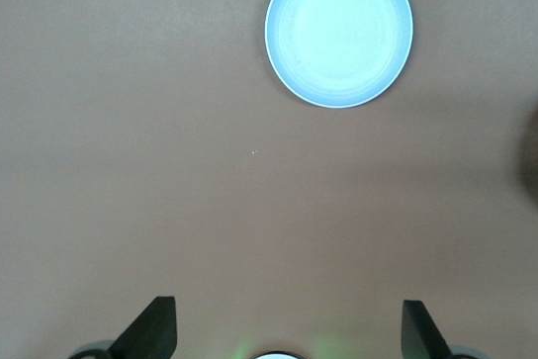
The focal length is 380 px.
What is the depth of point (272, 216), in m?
0.630
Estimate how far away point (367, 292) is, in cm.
67.2
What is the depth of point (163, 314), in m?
0.137
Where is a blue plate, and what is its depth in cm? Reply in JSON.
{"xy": [340, 24], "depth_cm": 52.6}
